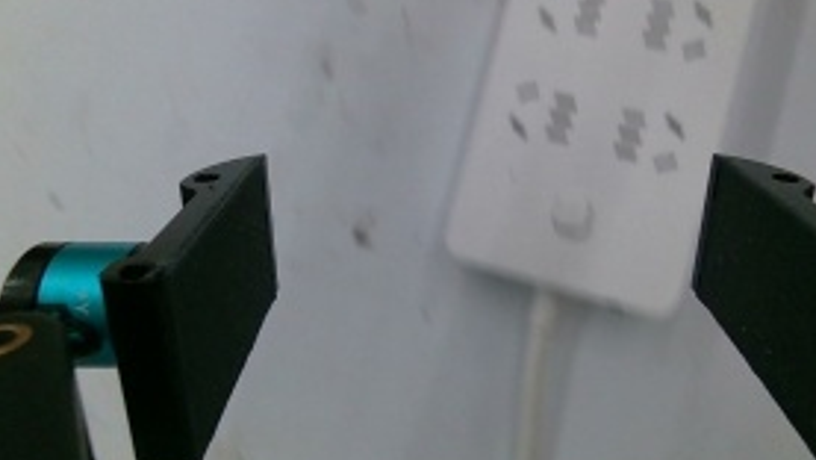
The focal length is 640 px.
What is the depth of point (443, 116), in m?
0.27
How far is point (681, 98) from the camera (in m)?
0.23
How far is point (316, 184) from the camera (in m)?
0.28
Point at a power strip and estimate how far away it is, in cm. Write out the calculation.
Position in the image: (625, 30)
Endpoints: (505, 17), (738, 82)
Apparent span = √((738 − 505)² + (82 − 17)²) = 242 px
Actual span ≈ 8.6 cm
Distance = focal length × actual span / apparent span = 640 × 8.6 / 242 = 22.7 cm
